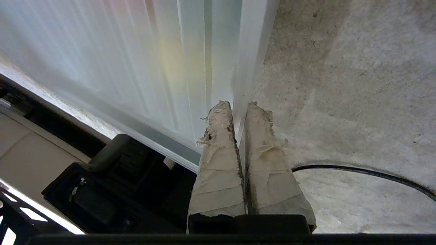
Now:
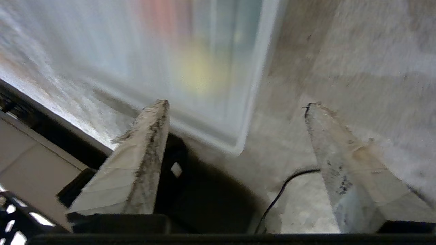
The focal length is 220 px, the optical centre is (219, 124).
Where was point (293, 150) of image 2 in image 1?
[293, 145]
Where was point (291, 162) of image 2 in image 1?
[291, 156]
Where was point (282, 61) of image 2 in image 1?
[281, 44]
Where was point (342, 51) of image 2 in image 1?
[359, 30]
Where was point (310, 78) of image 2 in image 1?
[316, 65]
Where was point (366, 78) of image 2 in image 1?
[387, 65]
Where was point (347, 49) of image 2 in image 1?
[365, 28]
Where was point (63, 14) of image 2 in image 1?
out of view
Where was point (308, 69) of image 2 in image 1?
[313, 54]
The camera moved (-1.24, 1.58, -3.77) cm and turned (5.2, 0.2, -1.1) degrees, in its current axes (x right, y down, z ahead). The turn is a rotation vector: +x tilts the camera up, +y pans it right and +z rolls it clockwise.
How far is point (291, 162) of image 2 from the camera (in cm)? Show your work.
In image 1: (291, 156)
Lens distortion: small
Corrected for the turn = (291, 156) rotated by (-5.2, -0.2, 1.1) degrees = (291, 178)
Shift in y = 178 - 162 = 16 px
Pixels from centre = 178 - 124 = 54 px
Depth = (focal length · move down - pixels from centre · move ahead) / shift = (220 · 1.58 - 54 · (-3.77)) / 16 = (347.6 - (-203.58)) / 16 = 551.18 / 16 = 34.4 cm
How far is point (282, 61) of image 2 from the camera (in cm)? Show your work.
In image 1: (281, 44)
Lens distortion: small
Corrected for the turn = (281, 44) rotated by (-5.2, -0.2, 1.1) degrees = (280, 67)
Shift in y = 67 - 61 = 6 px, too small to triangulate
Depth by eye ≈ 22.3 cm
